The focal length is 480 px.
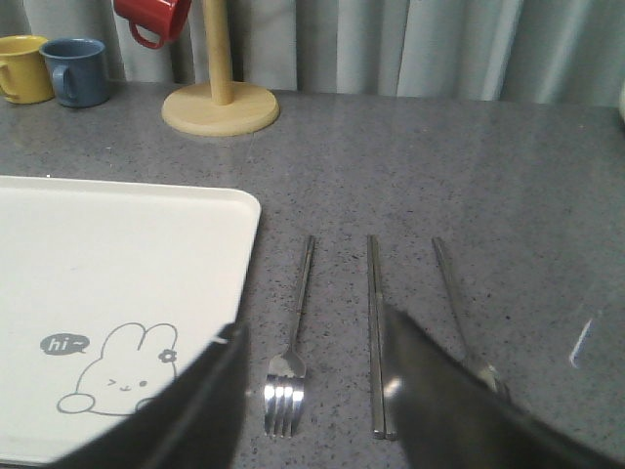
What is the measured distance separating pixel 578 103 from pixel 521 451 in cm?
75.7

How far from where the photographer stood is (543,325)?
35.6 centimetres

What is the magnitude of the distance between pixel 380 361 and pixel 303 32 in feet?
1.62

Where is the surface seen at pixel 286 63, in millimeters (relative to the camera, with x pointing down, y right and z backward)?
(-223, -32, -677)

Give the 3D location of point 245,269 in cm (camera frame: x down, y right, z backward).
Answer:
(3.6, -5.0, -37.7)

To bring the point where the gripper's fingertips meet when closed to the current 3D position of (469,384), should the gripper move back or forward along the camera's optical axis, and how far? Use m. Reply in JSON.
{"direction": "back", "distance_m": 0.035}

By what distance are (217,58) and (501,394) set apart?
47.9cm

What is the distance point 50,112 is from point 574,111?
0.69 metres

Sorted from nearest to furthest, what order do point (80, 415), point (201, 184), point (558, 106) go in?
point (80, 415), point (201, 184), point (558, 106)

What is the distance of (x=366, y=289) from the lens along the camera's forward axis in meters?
0.38

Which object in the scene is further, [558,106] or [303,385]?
[558,106]

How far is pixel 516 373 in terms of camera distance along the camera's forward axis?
32.2 centimetres

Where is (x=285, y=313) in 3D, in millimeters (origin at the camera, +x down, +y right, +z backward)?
(67, -18, -358)

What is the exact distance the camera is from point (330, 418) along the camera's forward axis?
0.29 m

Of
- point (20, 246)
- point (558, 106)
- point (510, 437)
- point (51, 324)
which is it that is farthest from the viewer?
point (558, 106)

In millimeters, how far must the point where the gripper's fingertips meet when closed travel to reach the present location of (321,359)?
218

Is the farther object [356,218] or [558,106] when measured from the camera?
[558,106]

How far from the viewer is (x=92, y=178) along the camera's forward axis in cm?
49.4

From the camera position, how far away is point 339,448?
278 mm

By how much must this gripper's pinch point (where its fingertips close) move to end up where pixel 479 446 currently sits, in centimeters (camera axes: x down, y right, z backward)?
(-0.2, 2.0, 5.2)

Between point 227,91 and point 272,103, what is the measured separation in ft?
0.20

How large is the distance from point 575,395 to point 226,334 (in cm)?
29.3

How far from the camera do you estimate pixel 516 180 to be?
520 mm

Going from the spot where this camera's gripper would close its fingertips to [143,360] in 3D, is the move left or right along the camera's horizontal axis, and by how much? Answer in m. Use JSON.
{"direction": "left", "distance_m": 0.113}

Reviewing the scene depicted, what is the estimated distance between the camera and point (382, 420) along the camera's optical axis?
0.29 metres

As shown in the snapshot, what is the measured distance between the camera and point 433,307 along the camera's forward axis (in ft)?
1.21

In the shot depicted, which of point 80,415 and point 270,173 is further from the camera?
point 270,173
